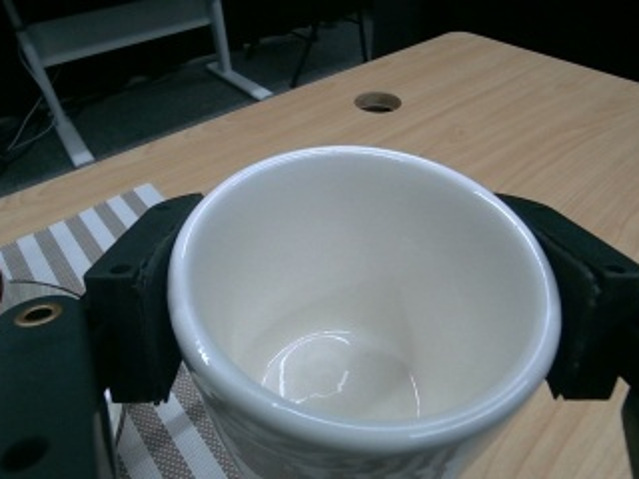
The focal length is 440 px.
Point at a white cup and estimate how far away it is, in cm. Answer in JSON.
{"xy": [366, 300], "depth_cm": 11.8}
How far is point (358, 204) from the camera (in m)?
0.106
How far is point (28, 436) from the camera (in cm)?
4.9
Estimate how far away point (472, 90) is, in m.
0.477
